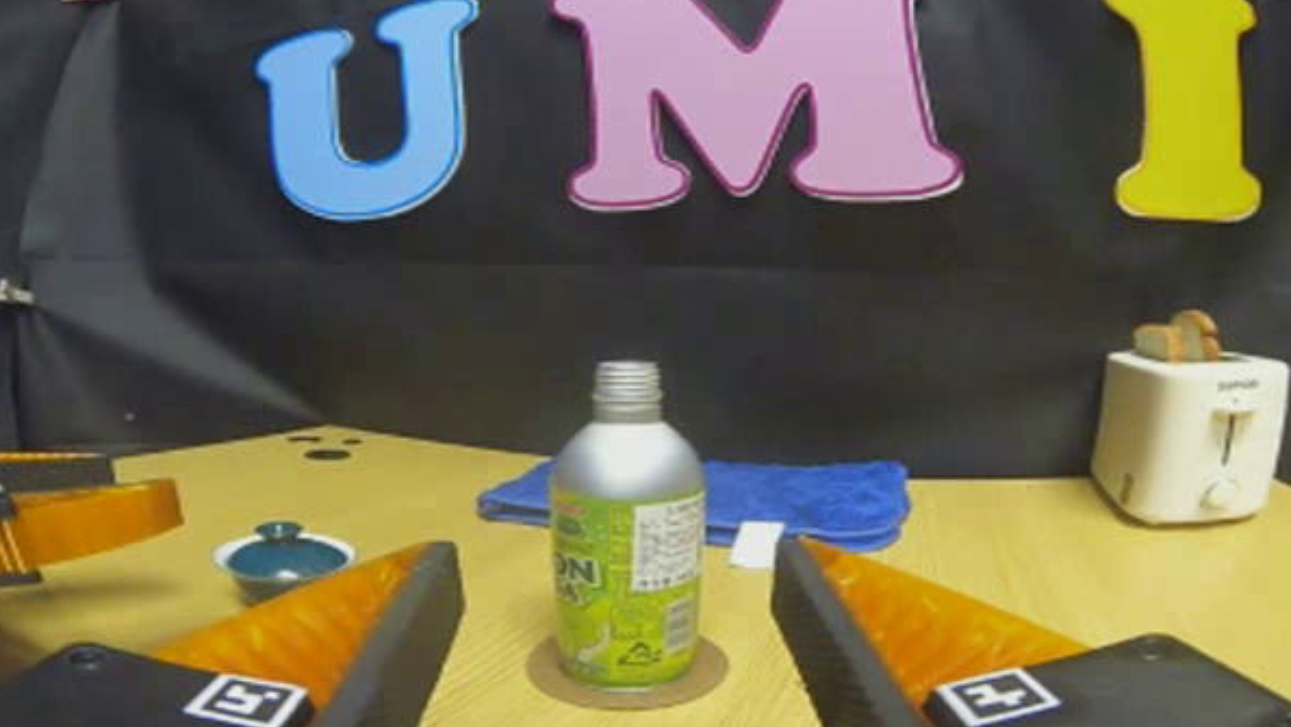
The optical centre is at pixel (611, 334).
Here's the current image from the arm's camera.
**Please state where the bottle is relative to the camera as three numbers (x, y, z) in millimetres, using axes x right, y down, z forward.**
(5, 61, 258)

